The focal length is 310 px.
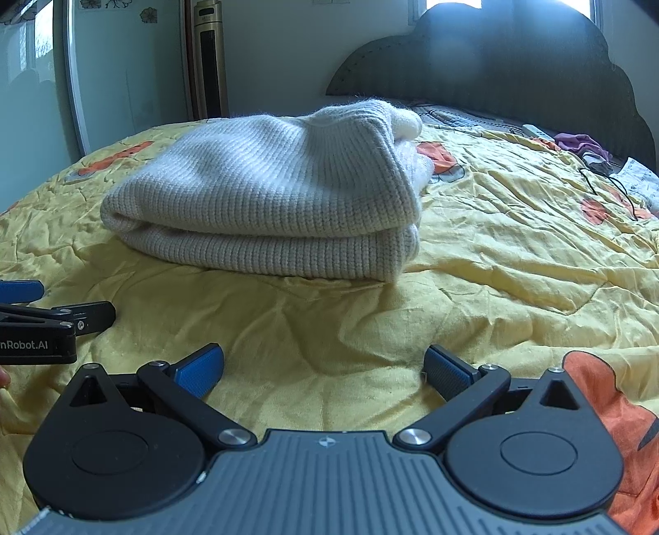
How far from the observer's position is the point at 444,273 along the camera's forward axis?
0.662 feet

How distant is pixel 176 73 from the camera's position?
1220mm

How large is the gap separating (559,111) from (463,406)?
5.990 feet

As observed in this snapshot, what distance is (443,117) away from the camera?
0.91m

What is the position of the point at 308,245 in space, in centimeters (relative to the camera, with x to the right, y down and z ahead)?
(-1.0, -1.8, 18.8)

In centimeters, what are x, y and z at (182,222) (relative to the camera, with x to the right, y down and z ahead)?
(-9.7, -3.6, 19.2)

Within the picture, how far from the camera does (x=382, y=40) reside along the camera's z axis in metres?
1.12

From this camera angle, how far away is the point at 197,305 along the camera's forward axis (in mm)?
178

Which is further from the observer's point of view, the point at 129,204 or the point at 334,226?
the point at 129,204

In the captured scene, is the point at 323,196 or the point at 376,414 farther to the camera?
the point at 323,196

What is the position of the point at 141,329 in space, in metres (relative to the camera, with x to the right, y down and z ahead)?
(-0.111, 0.033, 0.161)

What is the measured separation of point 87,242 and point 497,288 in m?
0.36

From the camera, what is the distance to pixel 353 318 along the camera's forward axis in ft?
0.56

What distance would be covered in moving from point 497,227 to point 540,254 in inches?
1.93

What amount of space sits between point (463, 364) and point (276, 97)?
5.255 ft

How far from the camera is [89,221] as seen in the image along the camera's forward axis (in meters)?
0.28

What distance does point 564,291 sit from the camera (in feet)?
0.56

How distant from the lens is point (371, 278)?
0.633 ft

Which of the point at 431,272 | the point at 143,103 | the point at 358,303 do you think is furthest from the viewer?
the point at 143,103

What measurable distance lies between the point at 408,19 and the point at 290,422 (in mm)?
1629

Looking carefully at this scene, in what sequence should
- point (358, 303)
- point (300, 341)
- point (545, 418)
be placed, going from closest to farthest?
point (545, 418) → point (300, 341) → point (358, 303)

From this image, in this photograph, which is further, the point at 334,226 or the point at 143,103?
the point at 143,103

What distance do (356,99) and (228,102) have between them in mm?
666
